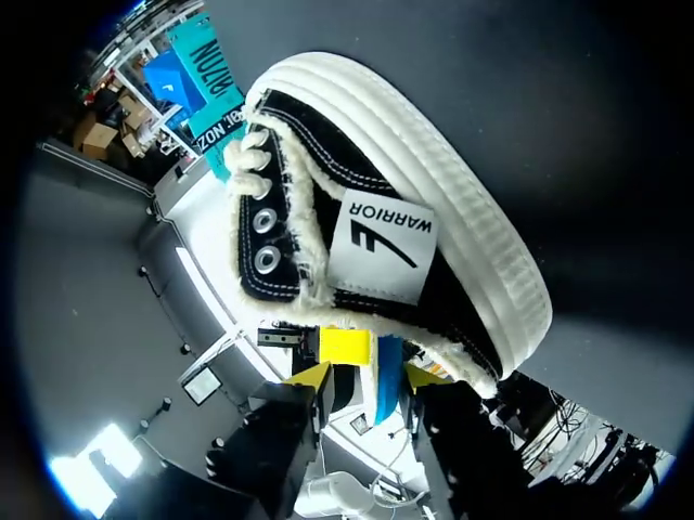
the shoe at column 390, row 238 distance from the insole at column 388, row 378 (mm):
60
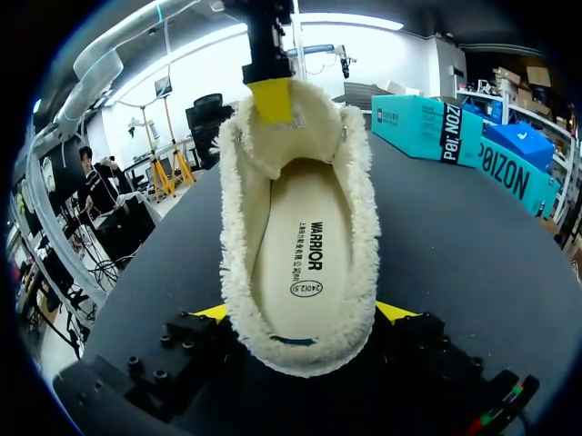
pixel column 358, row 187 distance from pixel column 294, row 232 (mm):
53
